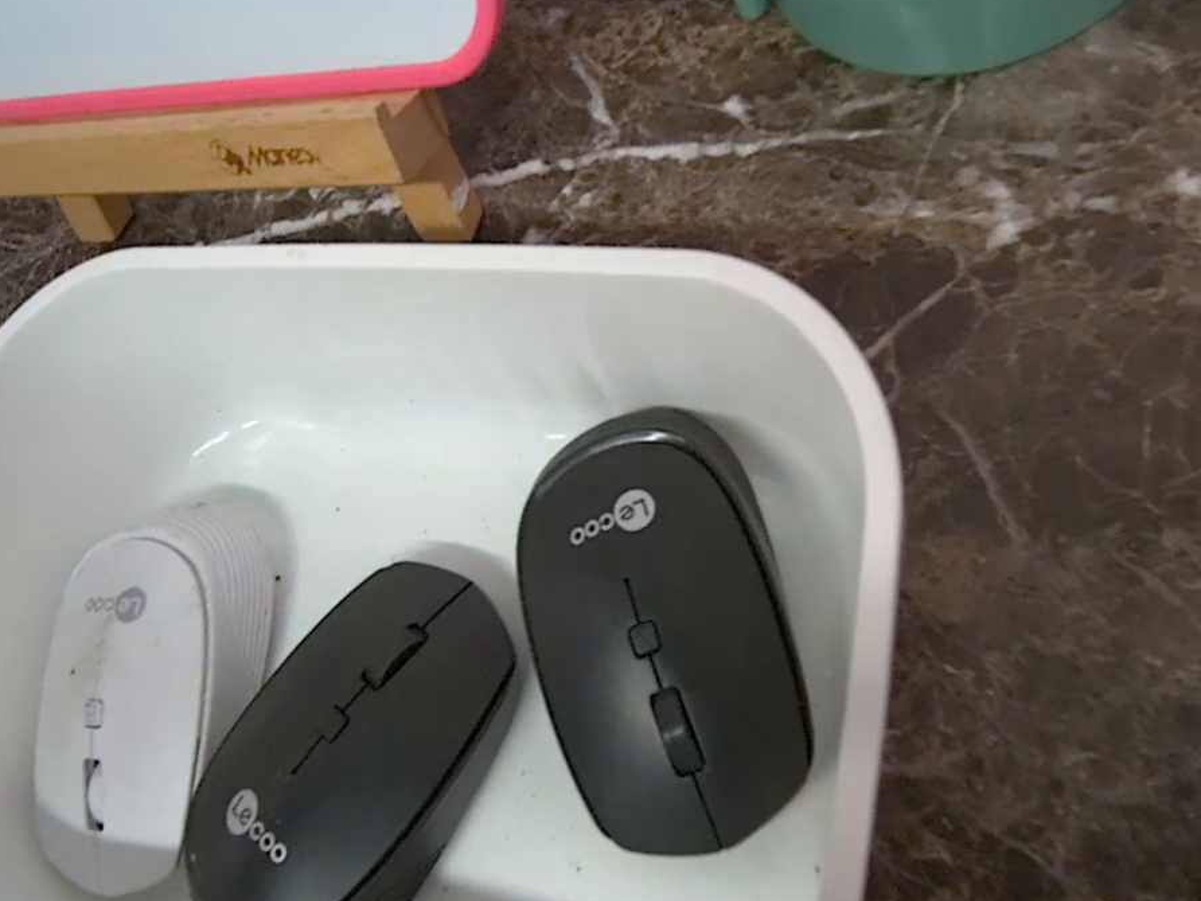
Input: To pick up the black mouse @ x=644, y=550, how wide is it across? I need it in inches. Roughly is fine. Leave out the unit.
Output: 2
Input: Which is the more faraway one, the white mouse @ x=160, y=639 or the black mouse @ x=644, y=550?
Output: white mouse
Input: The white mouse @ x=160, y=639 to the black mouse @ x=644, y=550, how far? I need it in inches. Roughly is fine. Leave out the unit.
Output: 5
